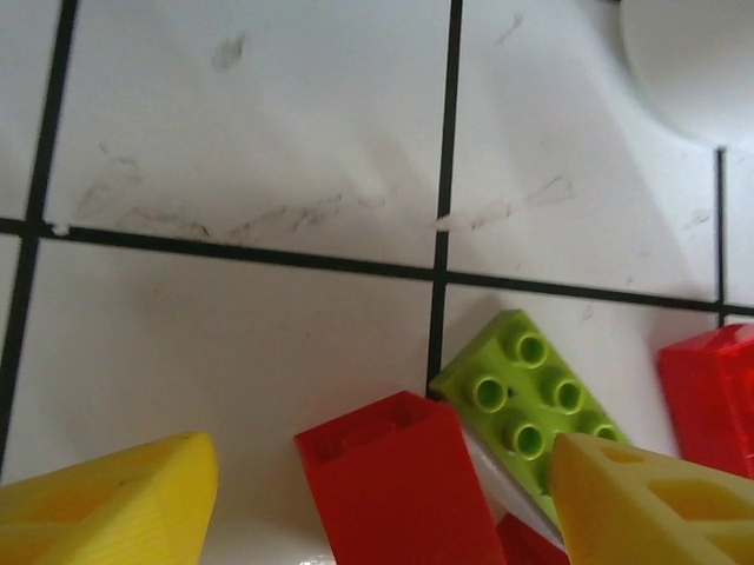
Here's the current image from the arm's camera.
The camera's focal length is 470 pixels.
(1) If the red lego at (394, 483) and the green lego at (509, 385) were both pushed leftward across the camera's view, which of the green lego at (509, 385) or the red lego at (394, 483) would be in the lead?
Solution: The red lego
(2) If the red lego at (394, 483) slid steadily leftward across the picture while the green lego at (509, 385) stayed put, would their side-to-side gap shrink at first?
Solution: No
